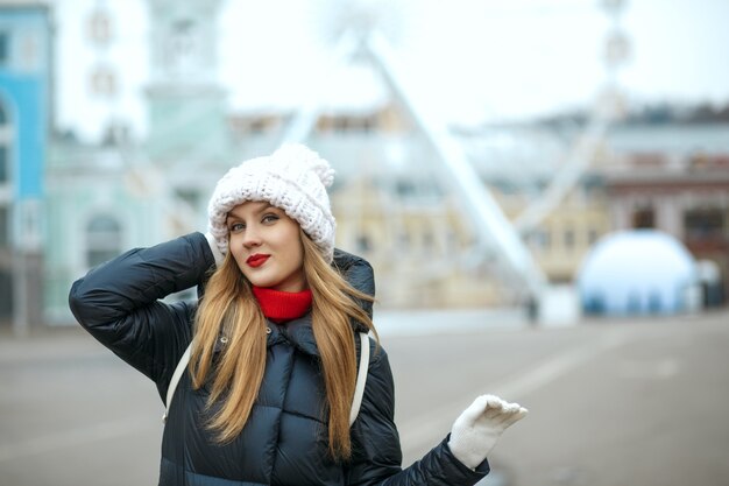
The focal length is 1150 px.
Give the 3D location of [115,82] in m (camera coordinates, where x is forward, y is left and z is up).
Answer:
(28.36, 6.11, 3.95)

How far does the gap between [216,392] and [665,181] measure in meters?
38.6

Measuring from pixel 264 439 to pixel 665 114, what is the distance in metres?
44.7

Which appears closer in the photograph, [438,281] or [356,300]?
[356,300]

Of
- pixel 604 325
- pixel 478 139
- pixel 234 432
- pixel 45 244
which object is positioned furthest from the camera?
pixel 478 139

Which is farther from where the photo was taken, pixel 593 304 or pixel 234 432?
pixel 593 304

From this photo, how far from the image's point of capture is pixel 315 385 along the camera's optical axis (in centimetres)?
193

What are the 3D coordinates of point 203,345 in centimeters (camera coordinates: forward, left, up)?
(195, 27, -17)

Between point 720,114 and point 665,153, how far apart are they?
15.3ft

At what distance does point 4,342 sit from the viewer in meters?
24.0

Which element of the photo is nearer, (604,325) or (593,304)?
(604,325)

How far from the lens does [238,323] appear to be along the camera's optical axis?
195cm

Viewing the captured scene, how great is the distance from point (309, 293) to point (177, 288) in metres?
0.24

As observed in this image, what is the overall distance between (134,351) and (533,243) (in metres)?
37.0

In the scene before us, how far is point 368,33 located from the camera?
1138 inches

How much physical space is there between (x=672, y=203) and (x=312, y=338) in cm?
3872

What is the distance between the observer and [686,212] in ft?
129

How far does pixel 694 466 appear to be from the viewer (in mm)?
6465

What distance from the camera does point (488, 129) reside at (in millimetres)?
34281

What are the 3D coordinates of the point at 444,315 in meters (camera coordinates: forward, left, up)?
(30.16, -2.08, -1.89)

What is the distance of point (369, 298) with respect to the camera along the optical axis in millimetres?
2004

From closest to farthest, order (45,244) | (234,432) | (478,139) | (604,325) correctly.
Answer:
(234,432) < (604,325) < (45,244) < (478,139)

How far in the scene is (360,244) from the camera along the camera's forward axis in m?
36.1
